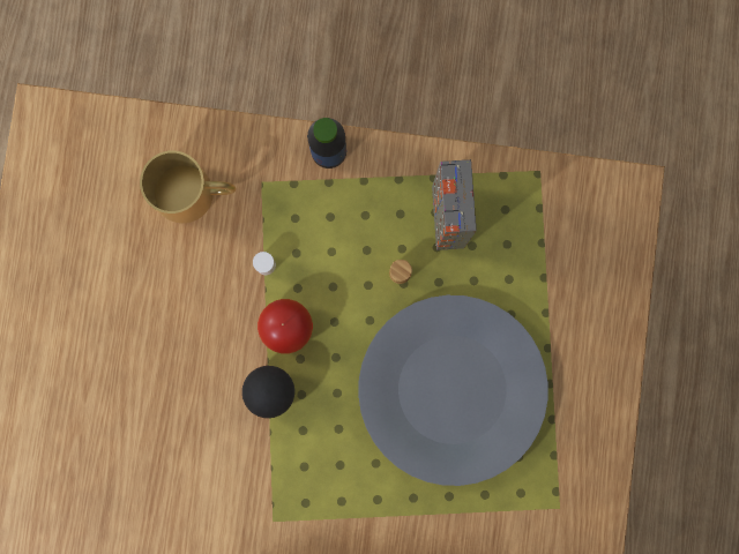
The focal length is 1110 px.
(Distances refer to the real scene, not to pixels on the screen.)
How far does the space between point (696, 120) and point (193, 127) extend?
136.4 centimetres

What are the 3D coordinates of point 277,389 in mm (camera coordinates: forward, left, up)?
(1432, 118, -145)

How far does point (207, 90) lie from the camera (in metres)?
2.480

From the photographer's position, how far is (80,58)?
248.7cm

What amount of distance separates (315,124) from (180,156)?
192 millimetres

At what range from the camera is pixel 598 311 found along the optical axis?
1.508 metres

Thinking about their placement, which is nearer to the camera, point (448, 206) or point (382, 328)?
point (448, 206)

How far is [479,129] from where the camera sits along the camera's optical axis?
2.472 meters

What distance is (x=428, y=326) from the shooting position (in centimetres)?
149.6

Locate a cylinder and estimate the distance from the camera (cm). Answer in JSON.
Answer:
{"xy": [263, 263], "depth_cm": 147.8}

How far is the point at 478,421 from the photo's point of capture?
1.490 metres

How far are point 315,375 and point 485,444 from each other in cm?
24.6

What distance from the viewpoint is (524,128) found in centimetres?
247.2

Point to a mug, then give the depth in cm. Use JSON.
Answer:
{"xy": [179, 187], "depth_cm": 152.0}

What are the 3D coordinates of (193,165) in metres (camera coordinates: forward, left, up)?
(1.501, 0.238, 0.150)

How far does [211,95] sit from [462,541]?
4.406 feet

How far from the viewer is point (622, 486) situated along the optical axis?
1.486 metres

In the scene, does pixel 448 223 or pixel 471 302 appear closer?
pixel 448 223

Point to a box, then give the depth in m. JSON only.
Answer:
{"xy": [454, 204], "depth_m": 1.340}

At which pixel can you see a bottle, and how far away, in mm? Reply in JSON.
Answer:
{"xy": [327, 142], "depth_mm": 1406}
